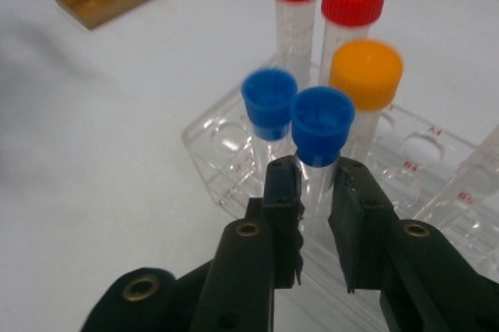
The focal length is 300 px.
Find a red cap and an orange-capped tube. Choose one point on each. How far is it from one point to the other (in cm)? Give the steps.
Red cap: pixel (342, 15), depth ≈ 10.1 cm
Orange-capped tube: pixel (367, 67), depth ≈ 8.6 cm
Offset in the image plane ≈ 2.3 cm
Depth offset = 10.1 − 8.6 = 1.5 cm
Distance = √(offset in the image plane² + depth offset²) = √(2.3² + 1.5²) = 2.7 cm
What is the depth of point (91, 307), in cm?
16.5
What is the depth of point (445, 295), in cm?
5.2
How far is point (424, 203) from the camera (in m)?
0.12
